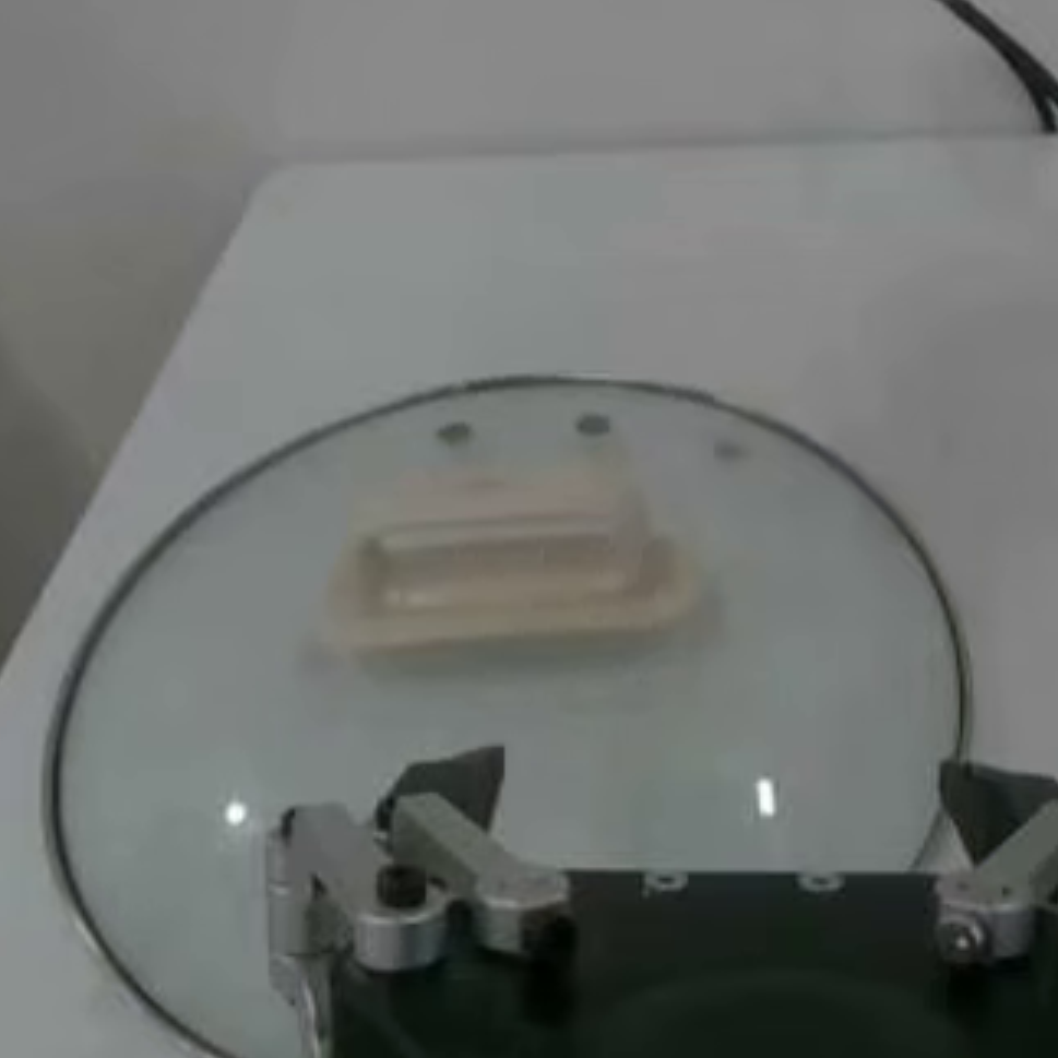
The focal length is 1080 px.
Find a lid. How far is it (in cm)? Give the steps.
Location: (571, 571)
Edges: (53, 851), (916, 538)
Span in the image = sqrt((916 - 53)^2 + (851 - 538)^2) = 918 px
True span ≈ 28.5 cm
Depth = focal length * true span / span in the image = 1080 * 28.5 / 918 = 33.5 cm
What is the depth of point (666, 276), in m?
0.520
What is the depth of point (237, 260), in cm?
53.9
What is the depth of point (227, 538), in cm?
38.6
